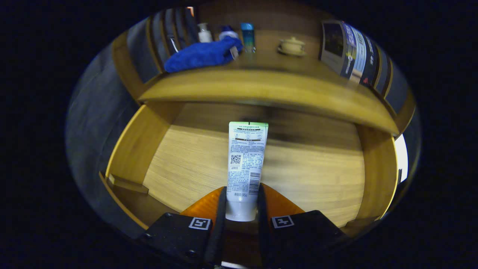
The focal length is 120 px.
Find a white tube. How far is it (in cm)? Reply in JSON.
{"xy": [246, 164], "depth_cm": 12.8}
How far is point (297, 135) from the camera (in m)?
0.24
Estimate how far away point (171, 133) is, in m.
0.27
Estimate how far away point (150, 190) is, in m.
0.19
